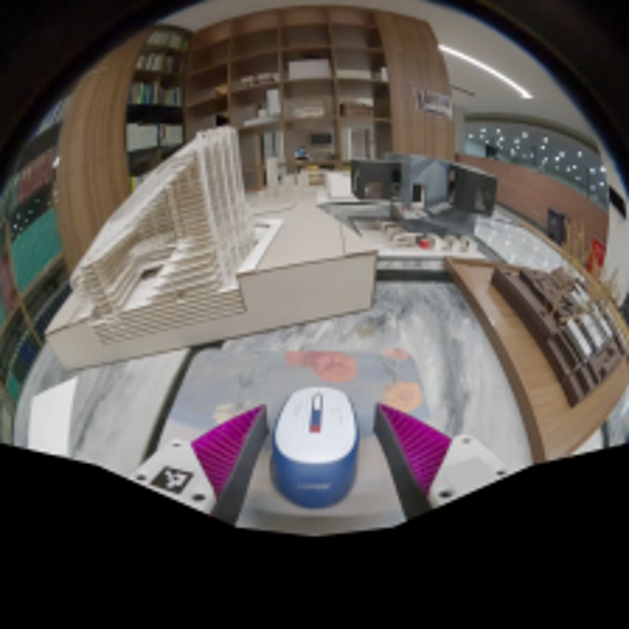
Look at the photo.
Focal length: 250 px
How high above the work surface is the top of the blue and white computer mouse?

About 4.3 centimeters

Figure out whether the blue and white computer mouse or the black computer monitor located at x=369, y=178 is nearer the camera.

The blue and white computer mouse

